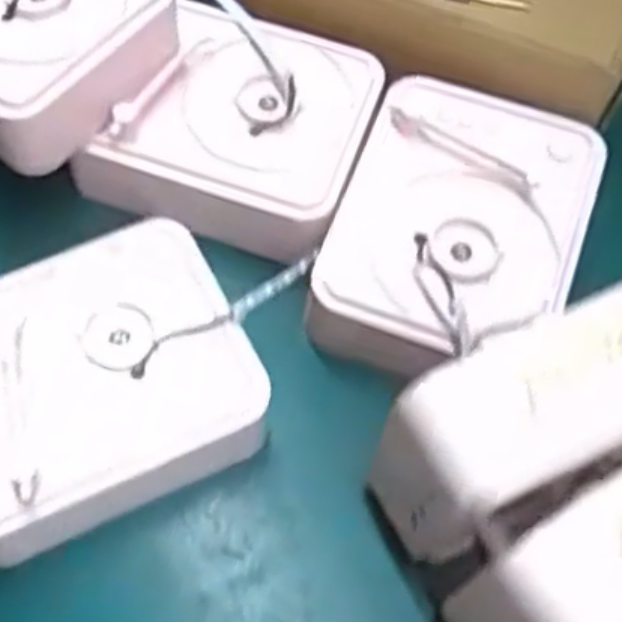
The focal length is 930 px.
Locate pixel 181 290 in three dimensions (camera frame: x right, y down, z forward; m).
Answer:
(-0.051, -0.008, 0.358)

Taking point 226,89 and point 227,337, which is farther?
point 226,89

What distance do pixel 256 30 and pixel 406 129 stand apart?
89 millimetres

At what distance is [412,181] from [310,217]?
0.047m

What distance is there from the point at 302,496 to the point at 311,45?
8.05 inches

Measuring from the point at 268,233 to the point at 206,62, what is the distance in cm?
8.5

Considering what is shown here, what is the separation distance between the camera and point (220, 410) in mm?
340

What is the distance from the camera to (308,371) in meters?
0.398

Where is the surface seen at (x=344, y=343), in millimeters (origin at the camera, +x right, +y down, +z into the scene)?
(14, 14, 399)

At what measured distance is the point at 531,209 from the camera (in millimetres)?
391

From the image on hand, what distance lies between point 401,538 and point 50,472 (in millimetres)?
135

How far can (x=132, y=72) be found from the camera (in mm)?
394

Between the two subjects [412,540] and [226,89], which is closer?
[412,540]

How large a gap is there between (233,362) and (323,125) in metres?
0.121

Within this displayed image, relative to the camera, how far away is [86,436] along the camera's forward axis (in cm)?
33.7

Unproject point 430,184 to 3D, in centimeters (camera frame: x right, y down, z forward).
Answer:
(5.0, -5.3, 39.5)

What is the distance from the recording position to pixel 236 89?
0.414m

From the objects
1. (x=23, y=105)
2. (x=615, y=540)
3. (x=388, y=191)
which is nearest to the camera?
(x=615, y=540)

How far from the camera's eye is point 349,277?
1.224 feet

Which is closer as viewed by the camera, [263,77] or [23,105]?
[23,105]

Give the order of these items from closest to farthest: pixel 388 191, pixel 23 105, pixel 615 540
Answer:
pixel 615 540
pixel 23 105
pixel 388 191

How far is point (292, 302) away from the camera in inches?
15.78

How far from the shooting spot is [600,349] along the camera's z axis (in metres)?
0.299
